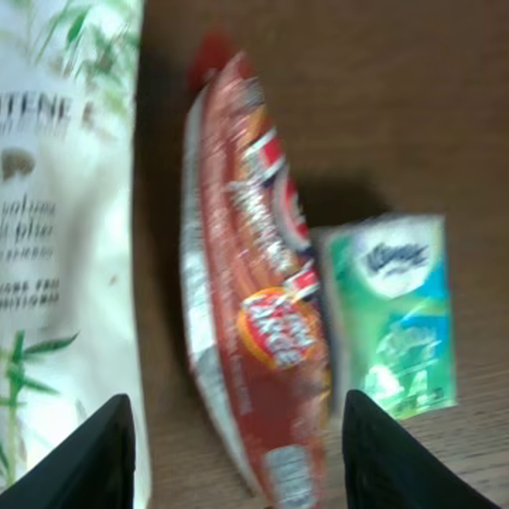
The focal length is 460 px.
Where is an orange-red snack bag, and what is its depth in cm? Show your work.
Location: (258, 348)
Edge pixels: (182, 281), (313, 265)
Apparent span = sqrt((313 - 182)^2 + (281 - 265)^2) = 132 px
True span: about 4.5 cm
Distance from the camera = focal length * true span / apparent span = 460 * 4.5 / 132 = 15.7 cm
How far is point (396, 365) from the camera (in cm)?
16.5
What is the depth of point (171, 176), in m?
0.174
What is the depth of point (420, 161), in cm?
20.3
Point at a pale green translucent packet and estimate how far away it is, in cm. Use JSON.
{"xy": [383, 263], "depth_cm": 16.2}
